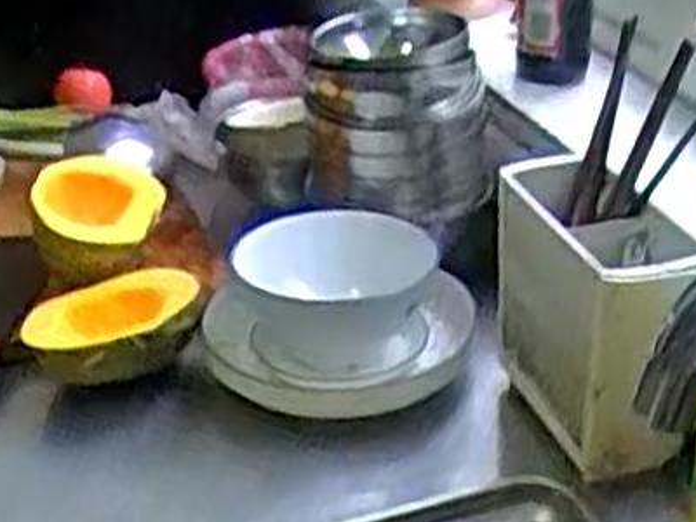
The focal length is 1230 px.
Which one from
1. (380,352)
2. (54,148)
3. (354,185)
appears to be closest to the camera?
(380,352)

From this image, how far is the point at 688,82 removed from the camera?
824 mm

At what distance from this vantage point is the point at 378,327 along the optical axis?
89.7cm

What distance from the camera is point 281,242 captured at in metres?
1.065

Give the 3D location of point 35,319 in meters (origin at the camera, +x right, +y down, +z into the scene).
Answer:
(-0.237, 0.044, 0.933)

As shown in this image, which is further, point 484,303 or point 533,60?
point 533,60

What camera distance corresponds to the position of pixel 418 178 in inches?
39.20

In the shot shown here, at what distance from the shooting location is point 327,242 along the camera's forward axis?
3.365ft

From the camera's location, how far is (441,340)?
3.205 feet

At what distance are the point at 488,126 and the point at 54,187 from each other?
0.372 metres

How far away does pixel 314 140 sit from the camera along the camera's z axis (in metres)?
1.048

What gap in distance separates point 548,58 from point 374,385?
36.2 centimetres

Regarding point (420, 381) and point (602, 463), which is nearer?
point (602, 463)

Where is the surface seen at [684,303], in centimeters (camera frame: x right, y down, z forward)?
(10.8, 1.4, 39.3)

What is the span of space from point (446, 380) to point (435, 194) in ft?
0.540

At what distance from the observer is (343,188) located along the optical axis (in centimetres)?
104.2

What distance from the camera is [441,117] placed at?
0.982 m

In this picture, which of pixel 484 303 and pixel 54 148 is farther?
pixel 54 148

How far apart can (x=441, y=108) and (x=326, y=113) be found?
96mm

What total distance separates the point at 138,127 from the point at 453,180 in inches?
14.27

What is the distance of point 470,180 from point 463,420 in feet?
0.695

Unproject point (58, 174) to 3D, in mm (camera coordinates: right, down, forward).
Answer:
(-245, -73, 1042)

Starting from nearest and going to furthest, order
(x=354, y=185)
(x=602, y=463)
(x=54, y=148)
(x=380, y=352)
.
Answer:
(x=602, y=463) < (x=380, y=352) < (x=354, y=185) < (x=54, y=148)
